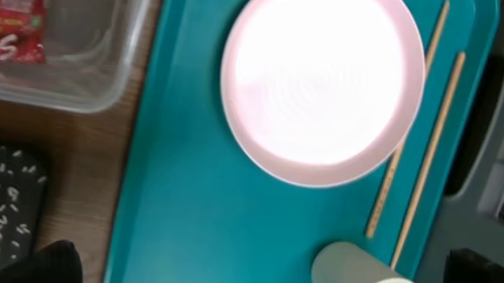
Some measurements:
The axial distance from the jaws to the teal tray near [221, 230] is 194mm.
To be in line with the pink plate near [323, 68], the fingertips should slide 53mm right.
In the photo, the teal tray is found to the left of the gripper.
The approach depth from the fingertips to the pink plate is about 252mm.
